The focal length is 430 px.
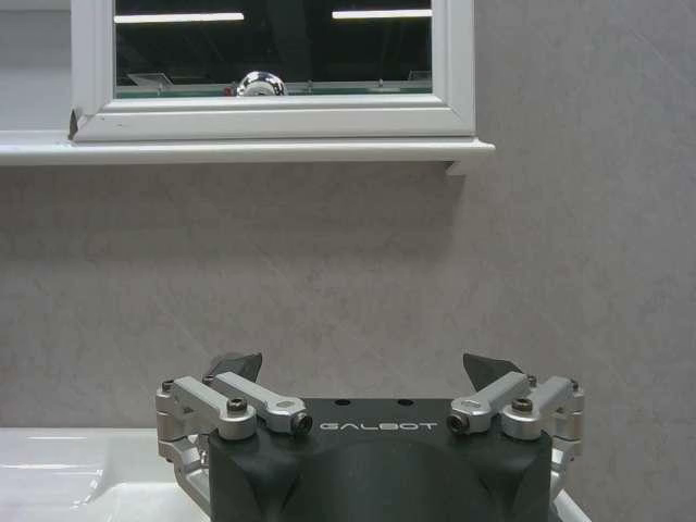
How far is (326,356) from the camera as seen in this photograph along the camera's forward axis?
60.6cm

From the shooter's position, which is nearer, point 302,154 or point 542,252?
point 302,154

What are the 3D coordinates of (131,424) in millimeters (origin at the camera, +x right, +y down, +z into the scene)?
(-308, 235, 612)

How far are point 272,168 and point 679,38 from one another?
60.2cm

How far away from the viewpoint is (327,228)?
0.604m

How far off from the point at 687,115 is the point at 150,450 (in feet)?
2.917

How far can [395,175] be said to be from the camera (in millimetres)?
602

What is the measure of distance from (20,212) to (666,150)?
93.5cm

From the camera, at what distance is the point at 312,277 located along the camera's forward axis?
0.605 meters

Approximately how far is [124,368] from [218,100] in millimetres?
401

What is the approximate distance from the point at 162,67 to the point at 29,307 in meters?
0.397

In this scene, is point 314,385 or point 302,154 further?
point 314,385

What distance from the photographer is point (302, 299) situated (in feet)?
1.987

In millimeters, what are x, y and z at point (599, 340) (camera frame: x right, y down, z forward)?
(365, 110, 599)

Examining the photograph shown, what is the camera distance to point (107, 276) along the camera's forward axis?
2.008 ft

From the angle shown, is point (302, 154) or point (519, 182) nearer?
point (302, 154)

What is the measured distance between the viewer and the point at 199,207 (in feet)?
1.994

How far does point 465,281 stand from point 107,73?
529 mm

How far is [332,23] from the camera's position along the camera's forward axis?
0.526 metres

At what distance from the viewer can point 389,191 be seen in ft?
1.976

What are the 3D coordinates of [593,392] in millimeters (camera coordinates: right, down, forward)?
(358, 184, 601)
